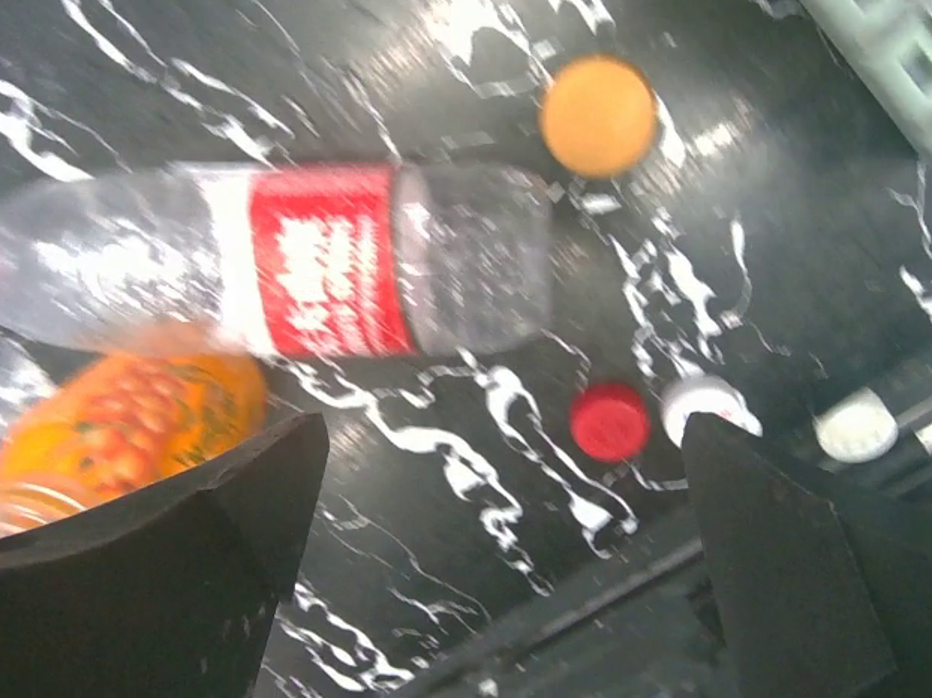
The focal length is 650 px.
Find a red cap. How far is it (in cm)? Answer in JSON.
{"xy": [610, 414], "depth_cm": 26.6}
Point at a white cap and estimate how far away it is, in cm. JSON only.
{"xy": [857, 429], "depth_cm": 27.7}
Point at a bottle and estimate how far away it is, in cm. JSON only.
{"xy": [363, 259], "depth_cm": 19.3}
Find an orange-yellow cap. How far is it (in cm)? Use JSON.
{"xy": [597, 117], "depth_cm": 21.7}
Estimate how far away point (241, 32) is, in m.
0.223
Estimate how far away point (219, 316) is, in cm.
20.4
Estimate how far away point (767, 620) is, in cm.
10.2
